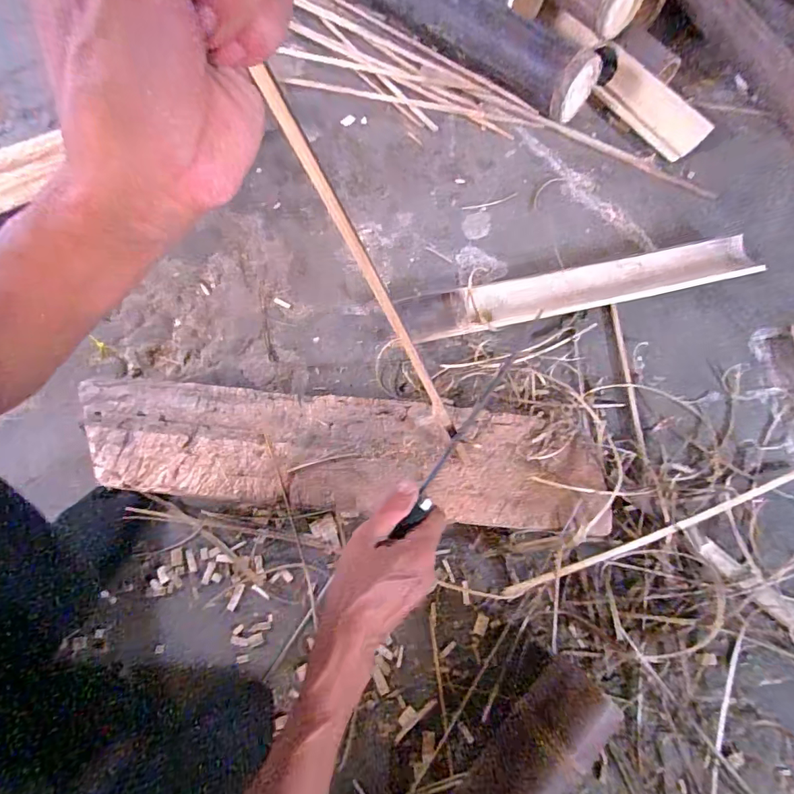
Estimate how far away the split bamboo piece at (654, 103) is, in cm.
67.4
